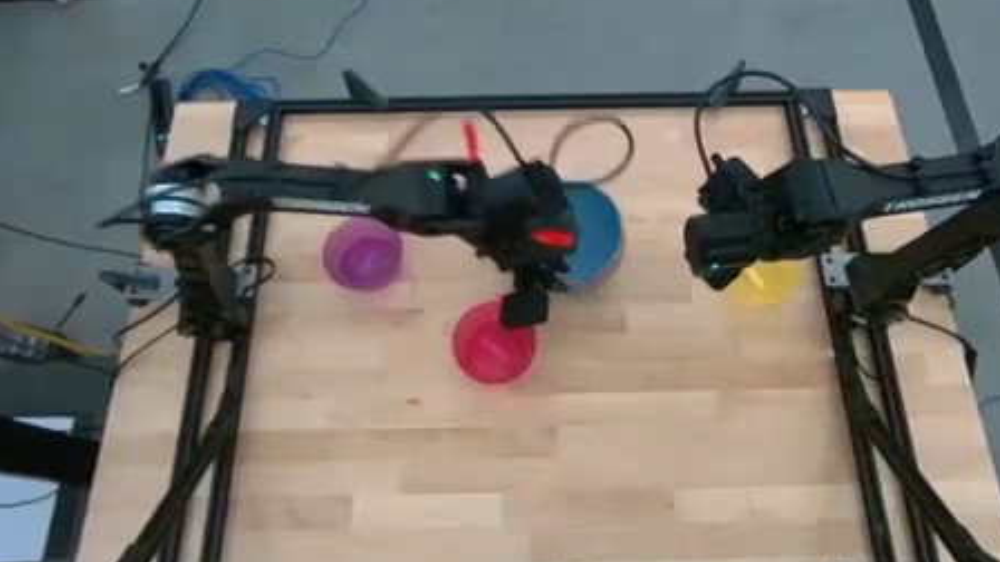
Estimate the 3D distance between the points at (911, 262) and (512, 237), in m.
0.482
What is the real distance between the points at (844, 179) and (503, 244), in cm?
35.9
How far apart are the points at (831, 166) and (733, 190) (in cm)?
14.6
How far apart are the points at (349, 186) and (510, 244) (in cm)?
19.3
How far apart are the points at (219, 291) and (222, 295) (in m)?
0.010
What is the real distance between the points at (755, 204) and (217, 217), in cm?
51.9
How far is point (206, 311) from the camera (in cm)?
89.4
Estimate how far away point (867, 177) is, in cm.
64.9
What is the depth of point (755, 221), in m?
0.695
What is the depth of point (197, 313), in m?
0.893
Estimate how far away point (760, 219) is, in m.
0.686
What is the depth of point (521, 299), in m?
0.809
